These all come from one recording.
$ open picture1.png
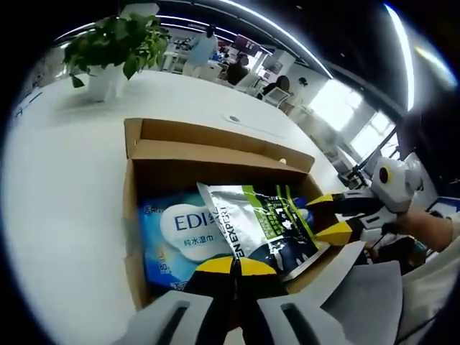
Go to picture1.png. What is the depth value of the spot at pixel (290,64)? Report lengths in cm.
Close to 421.5 centimetres.
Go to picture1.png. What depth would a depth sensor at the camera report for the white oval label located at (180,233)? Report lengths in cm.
Roughly 14.9 centimetres from the viewpoint.
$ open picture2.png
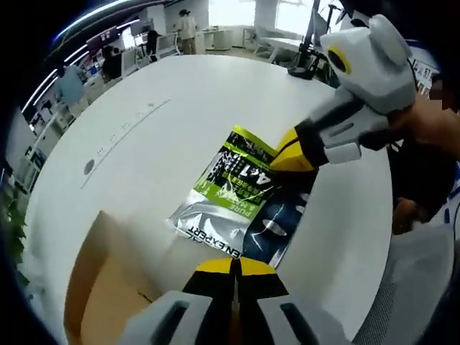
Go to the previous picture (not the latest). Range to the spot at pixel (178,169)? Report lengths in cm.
It's about 15.0 centimetres away.
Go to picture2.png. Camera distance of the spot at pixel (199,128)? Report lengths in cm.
Approximately 24.6 centimetres.
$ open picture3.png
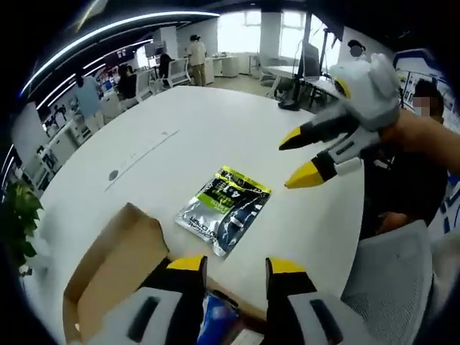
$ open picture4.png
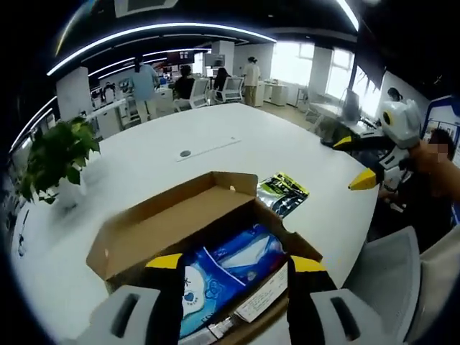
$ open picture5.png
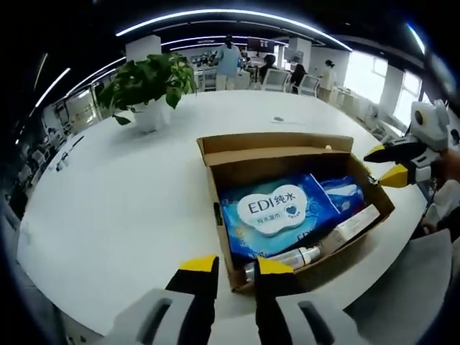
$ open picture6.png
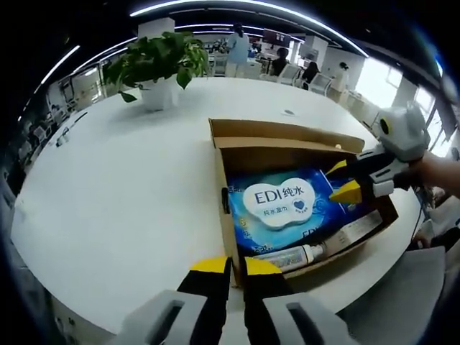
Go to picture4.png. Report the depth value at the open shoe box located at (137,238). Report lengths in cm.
The depth is 21.9 centimetres.
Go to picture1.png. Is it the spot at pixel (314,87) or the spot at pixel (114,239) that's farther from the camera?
My answer is the spot at pixel (314,87).
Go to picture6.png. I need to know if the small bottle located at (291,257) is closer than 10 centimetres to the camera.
no
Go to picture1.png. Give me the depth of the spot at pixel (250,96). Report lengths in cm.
I'd estimate 96.4 centimetres.
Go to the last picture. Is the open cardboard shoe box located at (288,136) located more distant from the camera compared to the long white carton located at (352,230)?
yes
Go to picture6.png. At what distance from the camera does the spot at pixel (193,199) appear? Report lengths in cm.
I'd say 23.6 centimetres.
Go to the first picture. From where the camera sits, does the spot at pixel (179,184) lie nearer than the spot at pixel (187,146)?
yes
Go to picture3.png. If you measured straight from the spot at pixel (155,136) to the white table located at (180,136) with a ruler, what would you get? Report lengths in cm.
It's about 9.6 centimetres.
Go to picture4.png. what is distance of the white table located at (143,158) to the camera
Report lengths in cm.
Around 48.7 centimetres.
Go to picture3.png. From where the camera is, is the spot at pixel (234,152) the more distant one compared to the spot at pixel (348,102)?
yes
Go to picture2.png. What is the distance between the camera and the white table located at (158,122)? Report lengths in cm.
Its depth is about 25.9 centimetres.
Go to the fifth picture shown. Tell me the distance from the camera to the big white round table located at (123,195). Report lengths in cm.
It's about 27.0 centimetres away.
